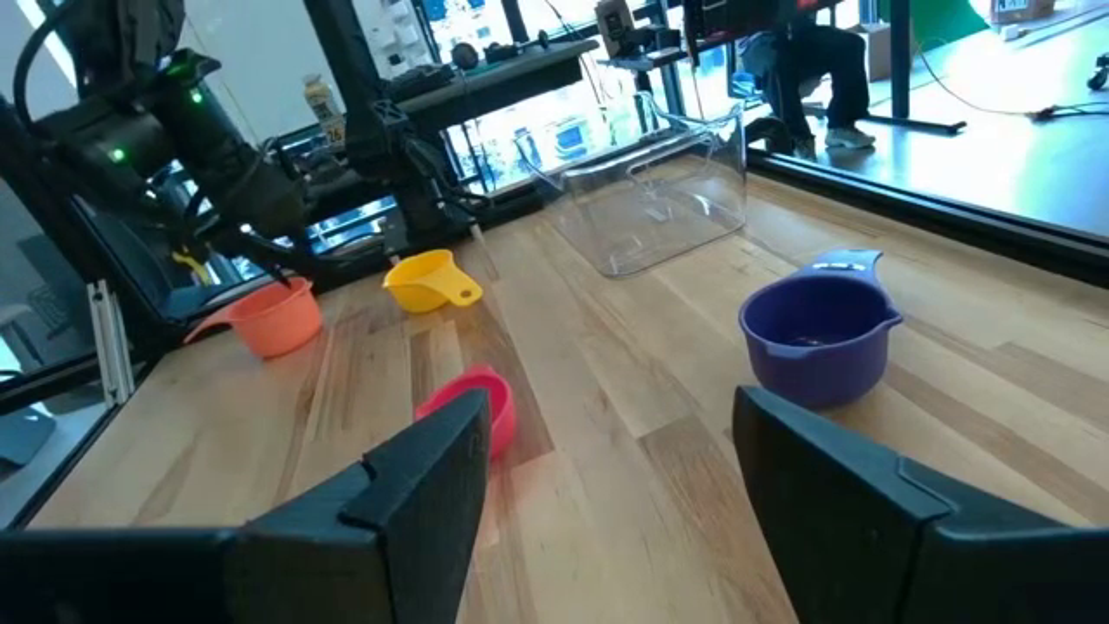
Compared with the dark purple-blue measuring cup at 818,319, does the red cup at 503,423 have more room between it and the photo's bottom edge?
Answer:
no
Which way in the image would the dark purple-blue measuring cup at 818,319 need to slide to cover the red cup at 503,423, right or left?
Answer:
left
Looking from the bottom of the picture upward, is the red cup at 503,423 seen earlier than the dark purple-blue measuring cup at 818,319?
Answer:
yes
Is it wrong to say that the red cup at 503,423 sits left of the dark purple-blue measuring cup at 818,319 from the camera's point of view?
Answer:
no
